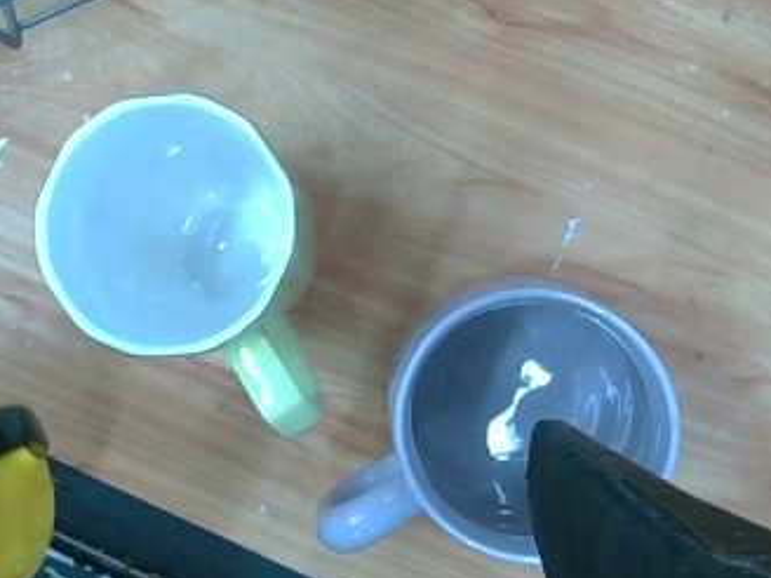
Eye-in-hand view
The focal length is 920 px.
Q1. Tool tip moves 30 cm along its heading. Still short of the lavender-grey mug afterwards? Answer yes or no.
A1. No.

Q2. Tool tip moves 4 cm along its heading. Still short of the handle seen at [374, 503] afterwards? Answer yes or no.
A2. Yes.

Q3. Looking at the gripper, is the handle seen at [374, 503] off to its left or its right?
A3. Right.

Q4. How far to the left or right of where the gripper is pointing is the lavender-grey mug, in centimeters?
A4. 9.9 cm to the right.

